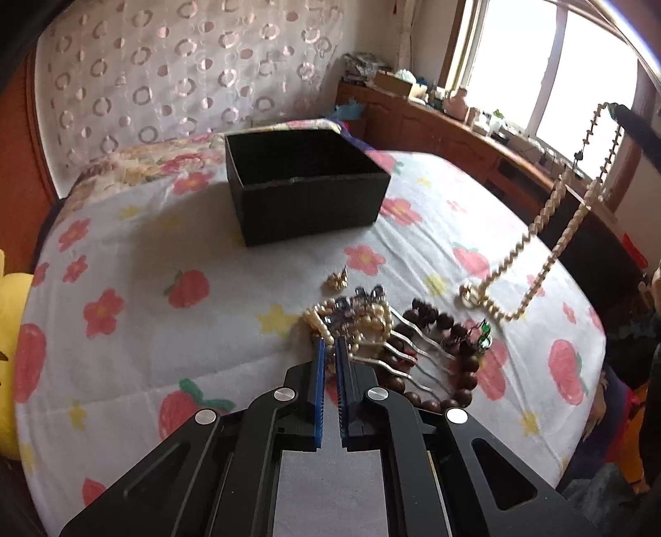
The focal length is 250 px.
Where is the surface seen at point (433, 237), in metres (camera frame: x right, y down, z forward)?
(0.110, -0.046, 0.251)

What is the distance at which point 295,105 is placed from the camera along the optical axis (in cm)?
170.9

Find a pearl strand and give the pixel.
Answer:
(364, 320)

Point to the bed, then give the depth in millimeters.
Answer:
(173, 231), 200 millimeters

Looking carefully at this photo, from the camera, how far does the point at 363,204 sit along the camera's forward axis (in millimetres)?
216

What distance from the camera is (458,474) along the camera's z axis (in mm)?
46

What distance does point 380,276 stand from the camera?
0.662ft

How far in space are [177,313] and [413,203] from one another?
0.275 m

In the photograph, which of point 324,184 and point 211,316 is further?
point 324,184

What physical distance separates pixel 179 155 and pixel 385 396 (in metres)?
1.194

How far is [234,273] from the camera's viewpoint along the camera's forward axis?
0.594ft

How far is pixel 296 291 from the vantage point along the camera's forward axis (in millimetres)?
180

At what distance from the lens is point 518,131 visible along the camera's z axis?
1129mm

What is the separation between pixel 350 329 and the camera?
0.150 m

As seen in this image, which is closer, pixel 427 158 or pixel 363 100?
pixel 427 158

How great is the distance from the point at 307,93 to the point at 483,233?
2053 millimetres

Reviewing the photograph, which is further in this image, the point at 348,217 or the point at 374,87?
the point at 374,87

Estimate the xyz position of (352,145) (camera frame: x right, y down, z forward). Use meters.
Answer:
(0.023, -0.142, 0.238)

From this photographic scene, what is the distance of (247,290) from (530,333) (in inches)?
10.14
